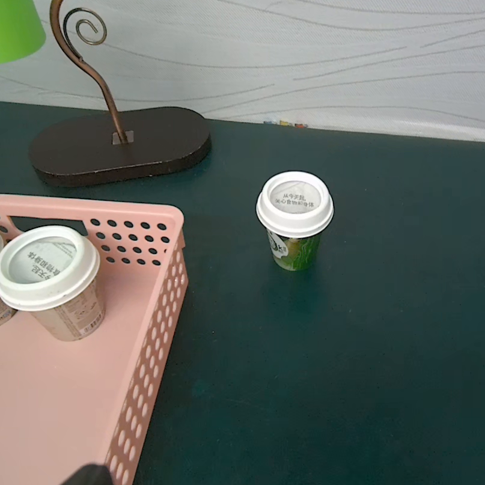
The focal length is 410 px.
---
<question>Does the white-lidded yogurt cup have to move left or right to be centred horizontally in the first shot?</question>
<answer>right</answer>
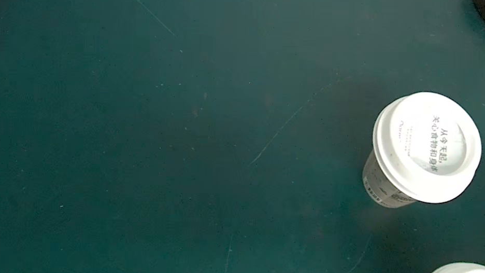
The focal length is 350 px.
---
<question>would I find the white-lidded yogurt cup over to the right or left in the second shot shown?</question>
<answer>right</answer>
